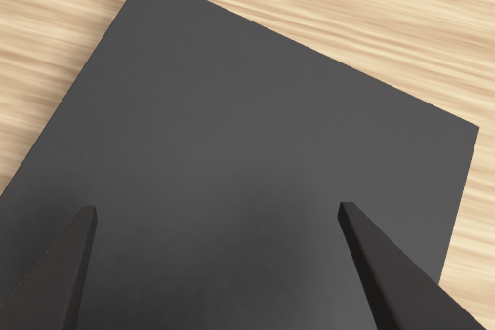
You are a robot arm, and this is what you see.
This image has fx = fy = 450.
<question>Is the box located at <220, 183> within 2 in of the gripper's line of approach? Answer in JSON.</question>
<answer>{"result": true}</answer>
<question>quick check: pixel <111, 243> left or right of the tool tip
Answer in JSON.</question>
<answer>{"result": "left"}</answer>
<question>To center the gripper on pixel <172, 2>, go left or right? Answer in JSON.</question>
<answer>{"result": "left"}</answer>
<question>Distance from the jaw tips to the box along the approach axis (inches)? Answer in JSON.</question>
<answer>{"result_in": 1.4}</answer>
